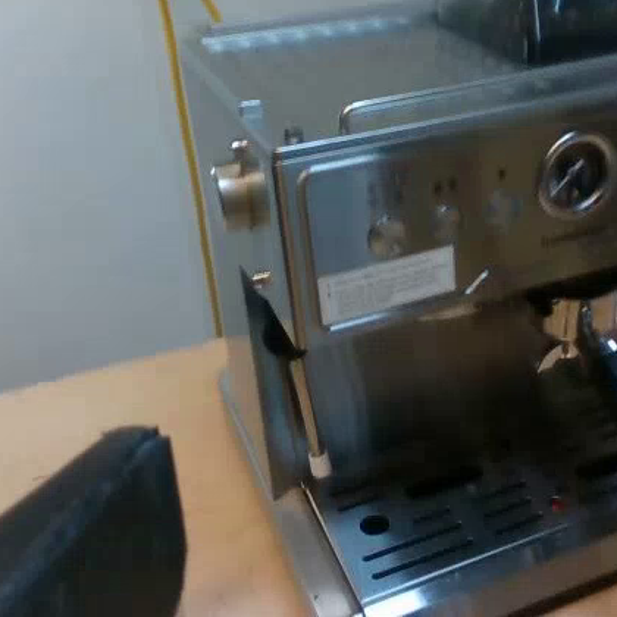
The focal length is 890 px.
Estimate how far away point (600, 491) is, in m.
0.570
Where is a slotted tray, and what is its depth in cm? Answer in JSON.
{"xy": [488, 522], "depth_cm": 54.9}
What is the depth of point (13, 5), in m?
1.092
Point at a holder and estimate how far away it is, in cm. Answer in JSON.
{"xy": [569, 338], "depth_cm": 54.5}
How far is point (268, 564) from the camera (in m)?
0.605
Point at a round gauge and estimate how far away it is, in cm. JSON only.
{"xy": [579, 174], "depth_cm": 44.0}
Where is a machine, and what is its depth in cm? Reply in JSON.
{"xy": [429, 279], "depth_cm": 43.0}
